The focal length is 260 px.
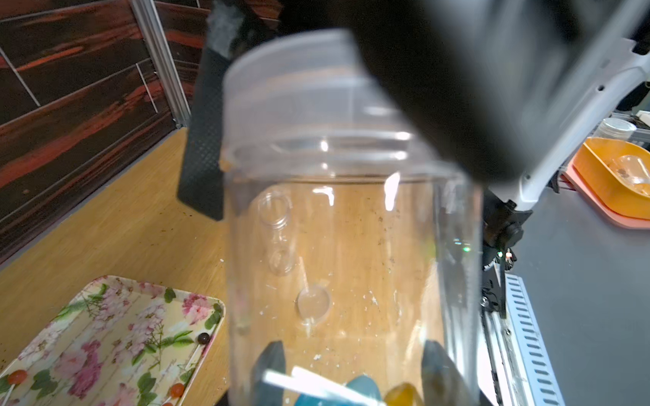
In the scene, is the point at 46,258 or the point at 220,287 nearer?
the point at 220,287

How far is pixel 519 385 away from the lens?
12.41 inches

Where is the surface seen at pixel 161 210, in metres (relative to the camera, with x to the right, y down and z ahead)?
(-0.311, 0.014, 0.527)

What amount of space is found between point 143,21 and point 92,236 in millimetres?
450

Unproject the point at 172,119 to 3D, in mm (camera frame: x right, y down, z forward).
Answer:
(-405, -210, 738)

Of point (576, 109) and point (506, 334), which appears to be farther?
point (506, 334)

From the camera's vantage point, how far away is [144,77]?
2.111 ft

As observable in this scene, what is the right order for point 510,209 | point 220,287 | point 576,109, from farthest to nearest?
point 220,287, point 510,209, point 576,109

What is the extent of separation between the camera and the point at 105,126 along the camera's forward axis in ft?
1.883

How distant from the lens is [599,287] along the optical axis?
41.4cm

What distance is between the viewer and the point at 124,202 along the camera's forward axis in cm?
53.8

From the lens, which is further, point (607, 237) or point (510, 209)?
point (607, 237)

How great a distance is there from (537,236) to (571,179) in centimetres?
25.8

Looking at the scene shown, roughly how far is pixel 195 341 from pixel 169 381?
0.046 meters

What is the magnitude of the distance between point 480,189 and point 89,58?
0.708m

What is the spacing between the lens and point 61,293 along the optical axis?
408mm

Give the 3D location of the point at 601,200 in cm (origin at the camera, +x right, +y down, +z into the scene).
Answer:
(65.2, -0.7, 54.5)

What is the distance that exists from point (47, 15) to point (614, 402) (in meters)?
0.996

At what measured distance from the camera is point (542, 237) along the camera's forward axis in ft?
1.618

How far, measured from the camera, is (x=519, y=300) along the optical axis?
0.397 m

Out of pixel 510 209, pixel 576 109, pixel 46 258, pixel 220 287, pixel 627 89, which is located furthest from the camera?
pixel 46 258

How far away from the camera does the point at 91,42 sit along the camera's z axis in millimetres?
531

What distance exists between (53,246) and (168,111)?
0.390 metres
